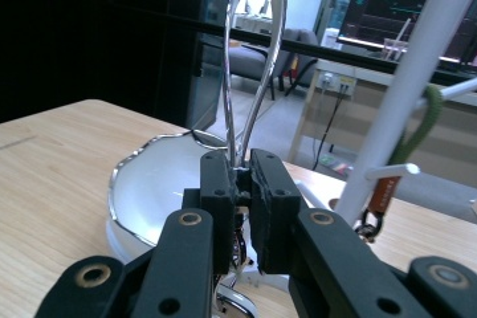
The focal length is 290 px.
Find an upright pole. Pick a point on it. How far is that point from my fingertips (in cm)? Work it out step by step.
Where the fingertips would meet: at (236, 175), depth ≈ 11.2 cm
Upright pole: at (404, 98), depth ≈ 19.0 cm
Forward = object depth − fingertip depth = 19.0 − 11.2 = 7.8 cm
Right of the fingertips ≈ 11.8 cm
Down from the fingertips ≈ -4.6 cm
Straight-line distance = √(forward² + right² + down²) = √(7.8² + 11.8² + (-4.6)²) = 14.9 cm
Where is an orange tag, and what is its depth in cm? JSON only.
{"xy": [384, 195], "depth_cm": 21.8}
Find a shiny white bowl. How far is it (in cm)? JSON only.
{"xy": [158, 184], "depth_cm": 30.4}
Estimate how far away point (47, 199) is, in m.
0.336
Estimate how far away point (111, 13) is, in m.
1.251
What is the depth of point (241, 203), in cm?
9.6
